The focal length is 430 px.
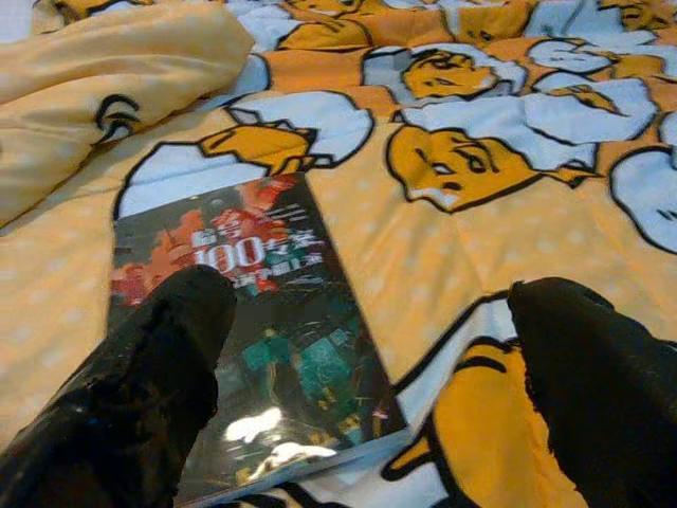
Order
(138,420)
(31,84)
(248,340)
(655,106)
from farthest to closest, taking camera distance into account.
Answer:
1. (655,106)
2. (31,84)
3. (248,340)
4. (138,420)

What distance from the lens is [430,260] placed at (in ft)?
0.922

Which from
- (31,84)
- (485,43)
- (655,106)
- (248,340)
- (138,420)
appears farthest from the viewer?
(485,43)

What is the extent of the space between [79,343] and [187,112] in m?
0.247

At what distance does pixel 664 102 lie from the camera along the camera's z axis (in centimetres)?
46.9

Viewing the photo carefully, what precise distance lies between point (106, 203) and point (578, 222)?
0.351 meters

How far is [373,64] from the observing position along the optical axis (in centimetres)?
52.0

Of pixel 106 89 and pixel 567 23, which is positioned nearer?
pixel 106 89

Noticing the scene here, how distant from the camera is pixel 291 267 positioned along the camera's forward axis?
0.878ft

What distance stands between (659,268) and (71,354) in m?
0.366

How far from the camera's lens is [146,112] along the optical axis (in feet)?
1.204

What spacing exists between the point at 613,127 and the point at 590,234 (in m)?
0.183

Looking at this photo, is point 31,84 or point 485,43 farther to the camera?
point 485,43

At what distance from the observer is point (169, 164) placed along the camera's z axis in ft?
1.164

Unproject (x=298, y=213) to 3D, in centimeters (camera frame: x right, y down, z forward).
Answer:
(-2.7, -2.7, 29.8)

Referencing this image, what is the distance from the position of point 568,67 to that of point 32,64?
1.900ft

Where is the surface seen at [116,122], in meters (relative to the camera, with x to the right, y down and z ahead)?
(-0.181, -0.108, 0.353)

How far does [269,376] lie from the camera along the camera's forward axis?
0.221 m

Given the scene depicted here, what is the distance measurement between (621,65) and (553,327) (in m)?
0.628

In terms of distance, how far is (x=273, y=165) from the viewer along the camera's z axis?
35.8cm

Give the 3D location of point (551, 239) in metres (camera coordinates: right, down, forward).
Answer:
(0.149, -0.009, 0.299)

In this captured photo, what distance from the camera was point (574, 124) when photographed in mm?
421

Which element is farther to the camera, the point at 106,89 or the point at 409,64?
the point at 409,64
